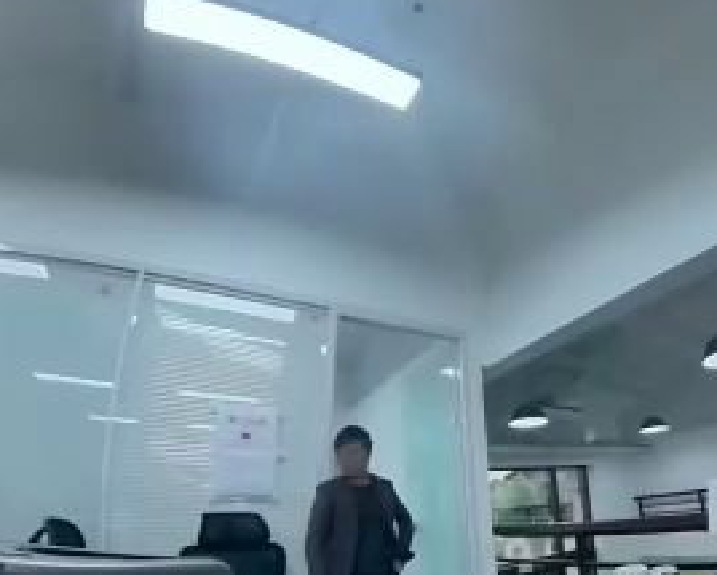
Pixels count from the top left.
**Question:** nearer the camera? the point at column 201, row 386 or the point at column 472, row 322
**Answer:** the point at column 201, row 386

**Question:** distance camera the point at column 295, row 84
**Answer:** 2.6 meters

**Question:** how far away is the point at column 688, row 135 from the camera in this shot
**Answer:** 1.6 meters

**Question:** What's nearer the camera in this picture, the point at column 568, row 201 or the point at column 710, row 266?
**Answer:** the point at column 710, row 266

